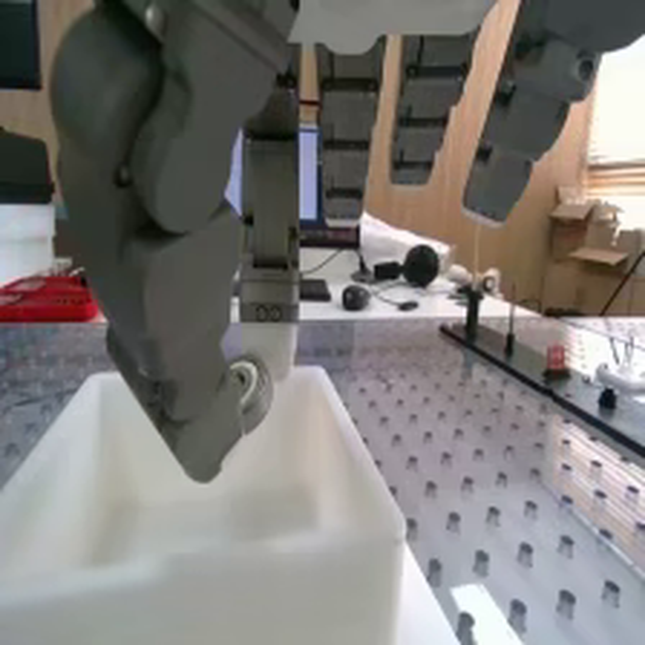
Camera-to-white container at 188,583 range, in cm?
10.2 cm.

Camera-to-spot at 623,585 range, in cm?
17.5 cm.

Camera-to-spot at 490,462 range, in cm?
25.8 cm.

